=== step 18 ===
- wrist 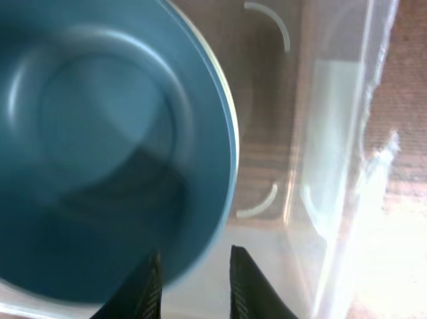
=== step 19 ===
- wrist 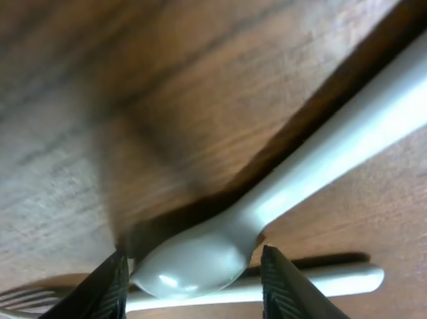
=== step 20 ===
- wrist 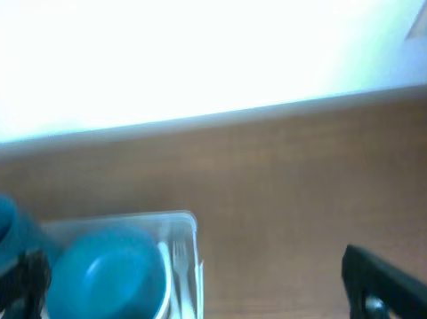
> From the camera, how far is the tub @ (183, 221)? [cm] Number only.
42.1
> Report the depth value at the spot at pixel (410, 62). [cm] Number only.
63.3
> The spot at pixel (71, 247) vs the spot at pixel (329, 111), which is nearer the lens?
spot at pixel (71, 247)
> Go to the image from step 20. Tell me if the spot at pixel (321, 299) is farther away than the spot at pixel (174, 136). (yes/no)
no
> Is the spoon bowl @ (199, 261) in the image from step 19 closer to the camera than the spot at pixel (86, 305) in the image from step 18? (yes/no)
yes
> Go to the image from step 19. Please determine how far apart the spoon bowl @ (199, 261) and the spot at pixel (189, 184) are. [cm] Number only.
2.7
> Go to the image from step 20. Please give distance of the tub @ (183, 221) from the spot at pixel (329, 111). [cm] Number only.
42.6
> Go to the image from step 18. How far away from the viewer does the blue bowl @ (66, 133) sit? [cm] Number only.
18.8
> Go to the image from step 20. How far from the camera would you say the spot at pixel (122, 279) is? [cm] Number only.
44.1
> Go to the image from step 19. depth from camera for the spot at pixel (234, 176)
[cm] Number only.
7.2
